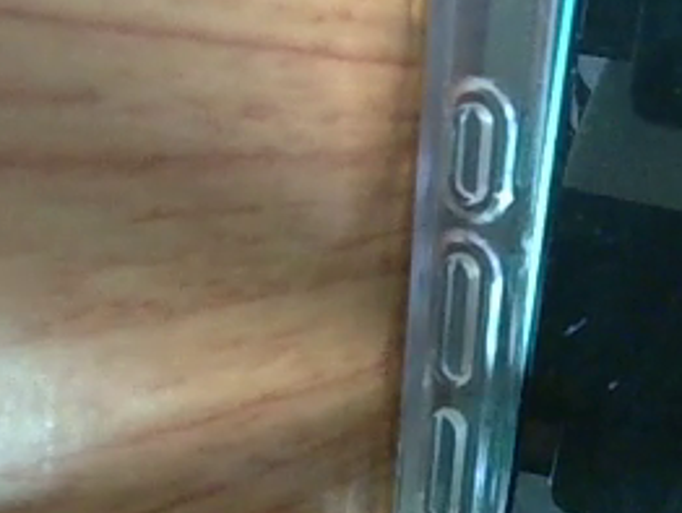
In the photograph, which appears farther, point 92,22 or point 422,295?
point 422,295

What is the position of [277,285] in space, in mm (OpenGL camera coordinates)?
(-4, -2, -76)

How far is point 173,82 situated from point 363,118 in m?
0.019

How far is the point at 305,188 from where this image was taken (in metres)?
0.076

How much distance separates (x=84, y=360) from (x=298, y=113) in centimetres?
2.2

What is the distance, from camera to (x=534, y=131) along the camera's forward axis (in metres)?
0.077

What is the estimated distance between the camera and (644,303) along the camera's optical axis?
9.6cm

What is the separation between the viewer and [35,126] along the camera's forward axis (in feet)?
0.187

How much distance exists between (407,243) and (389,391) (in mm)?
14

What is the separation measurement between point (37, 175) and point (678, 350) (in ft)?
0.216

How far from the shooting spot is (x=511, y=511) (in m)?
0.090

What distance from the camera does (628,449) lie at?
0.100 m

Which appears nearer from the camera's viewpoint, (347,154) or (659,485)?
(347,154)

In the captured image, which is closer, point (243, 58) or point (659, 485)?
point (243, 58)

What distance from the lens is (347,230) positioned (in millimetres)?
81

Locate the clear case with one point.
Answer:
[459, 253]

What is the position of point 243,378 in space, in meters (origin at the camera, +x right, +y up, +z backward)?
(-0.007, -0.009, -0.076)

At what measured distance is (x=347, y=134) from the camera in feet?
0.254
